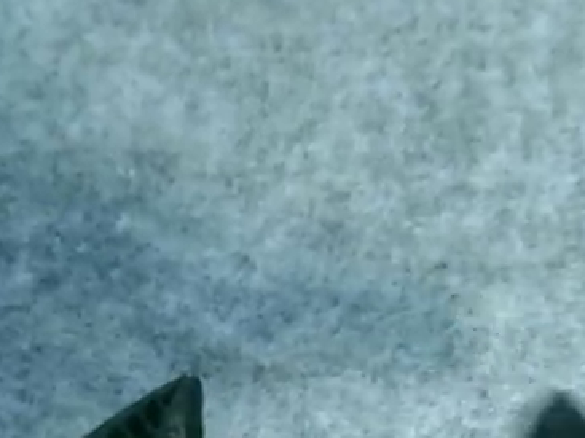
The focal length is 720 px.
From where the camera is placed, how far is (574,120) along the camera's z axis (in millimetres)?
151

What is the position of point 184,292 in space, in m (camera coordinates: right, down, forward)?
(-0.021, 0.014, 0.137)

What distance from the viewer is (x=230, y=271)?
139 mm

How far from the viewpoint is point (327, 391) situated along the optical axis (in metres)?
0.142

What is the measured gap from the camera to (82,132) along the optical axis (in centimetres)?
13.4

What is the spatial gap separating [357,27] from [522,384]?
7.8cm

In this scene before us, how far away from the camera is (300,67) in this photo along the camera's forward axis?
14.1 centimetres

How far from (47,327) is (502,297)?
3.53 inches

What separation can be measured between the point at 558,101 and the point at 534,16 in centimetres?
1.7

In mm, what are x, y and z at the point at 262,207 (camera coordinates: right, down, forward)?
(-6, -2, 140)

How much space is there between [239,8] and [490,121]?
0.054 metres

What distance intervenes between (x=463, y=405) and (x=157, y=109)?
84 mm

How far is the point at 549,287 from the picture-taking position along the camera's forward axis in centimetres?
15.0

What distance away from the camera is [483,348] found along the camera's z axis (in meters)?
0.147

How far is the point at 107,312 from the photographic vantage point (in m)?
0.135

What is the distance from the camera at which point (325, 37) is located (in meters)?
0.142

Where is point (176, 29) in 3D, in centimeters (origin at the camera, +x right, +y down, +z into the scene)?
(-2.2, -3.6, 13.7)

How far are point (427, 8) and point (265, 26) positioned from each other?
0.105 feet
